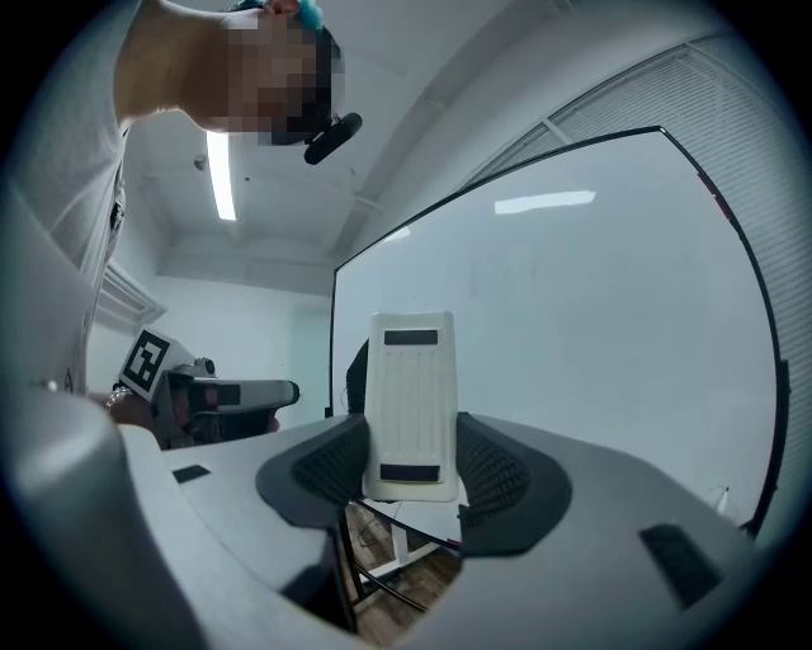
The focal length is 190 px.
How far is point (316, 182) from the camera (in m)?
1.803
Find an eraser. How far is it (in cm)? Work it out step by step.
Position in the image: (411, 380)
Opposite edges: (364, 407), (457, 407)
Apparent span = 457 - 364 = 93 px
True span ~ 5.5 cm
Depth = focal length * true span / apparent span = 190 * 5.5 / 93 = 11.2 cm
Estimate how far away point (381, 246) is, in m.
0.629
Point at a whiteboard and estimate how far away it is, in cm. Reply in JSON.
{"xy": [571, 330], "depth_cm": 26.9}
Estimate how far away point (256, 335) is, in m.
2.195
